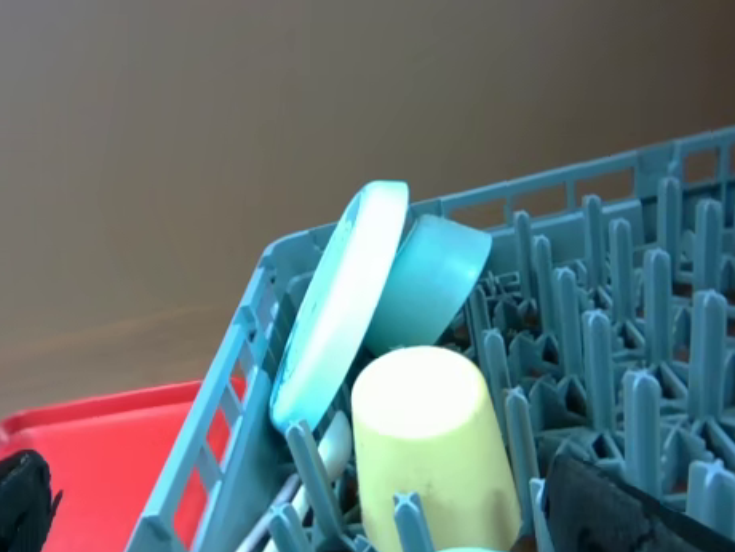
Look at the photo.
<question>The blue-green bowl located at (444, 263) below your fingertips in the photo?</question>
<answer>no</answer>
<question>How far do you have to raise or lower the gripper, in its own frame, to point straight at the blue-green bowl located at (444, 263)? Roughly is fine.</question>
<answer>5 cm down</answer>
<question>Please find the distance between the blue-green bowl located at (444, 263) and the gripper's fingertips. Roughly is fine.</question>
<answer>24 cm</answer>
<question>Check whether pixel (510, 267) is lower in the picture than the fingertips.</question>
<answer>no</answer>
